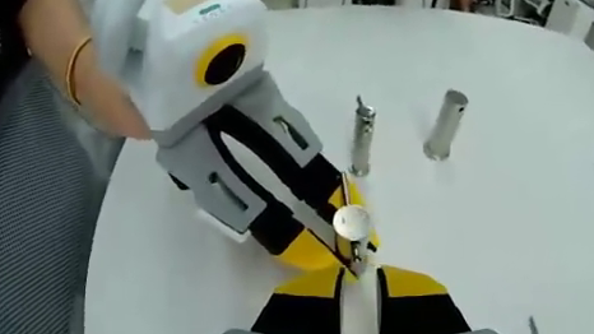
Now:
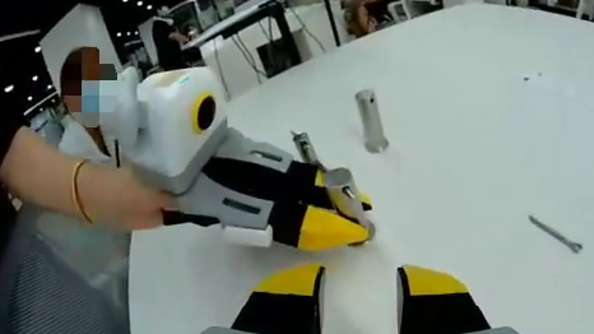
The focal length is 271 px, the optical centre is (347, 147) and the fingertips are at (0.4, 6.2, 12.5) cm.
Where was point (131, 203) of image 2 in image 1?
[119, 117]
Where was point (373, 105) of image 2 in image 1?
[459, 113]
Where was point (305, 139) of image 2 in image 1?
[369, 118]
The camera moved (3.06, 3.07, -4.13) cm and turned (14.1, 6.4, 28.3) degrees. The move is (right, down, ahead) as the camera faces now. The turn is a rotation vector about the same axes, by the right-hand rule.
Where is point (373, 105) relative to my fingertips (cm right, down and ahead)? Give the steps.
Match in image 1: (459, 113)
Lens distortion: too large to triangulate
Depth ~ 25.8 cm
Right of the camera = (x - centre x) * depth / focal length = (373 - 347) * 25.8 / 271 = 2.5 cm
Down from the camera = (y - centre y) * depth / focal length = (105 - 147) * 25.8 / 271 = -4.0 cm
Offset = (right, down, depth) - fingertips = (2.5, -4.0, 25.8) - (0.4, 6.2, 12.5) = (2.1, -10.2, 13.3) cm
Is that point where the fingertips would close? no
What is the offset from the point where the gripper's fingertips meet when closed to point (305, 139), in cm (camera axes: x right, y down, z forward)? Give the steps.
Match in image 1: (369, 118)
Lens distortion: small
With the camera's turn undone = (369, 118) rotated by (-14.1, -6.4, -28.3) degrees = (340, 183)
Parallax in y = 183 - 139 = 44 px
Pixels from centre = 183 - 147 = 36 px
Depth = (focal length * move down - pixels from centre * move ahead) / parallax = (271 * 3.07 - 36 * (-4.13)) / 44 = (831.97 - (-148.68)) / 44 = 980.65 / 44 = 22.3 cm
Right of the camera = (x - centre x) * depth / focal length = (305 - 347) * 22.3 / 271 = -3.5 cm
Down from the camera = (y - centre y) * depth / focal length = (139 - 147) * 22.3 / 271 = -0.7 cm
Offset = (right, down, depth) - fingertips = (-3.5, -0.7, 22.3) - (0.4, 6.2, 12.5) = (-3.9, -6.9, 9.8) cm
Is that point where the fingertips would close? no
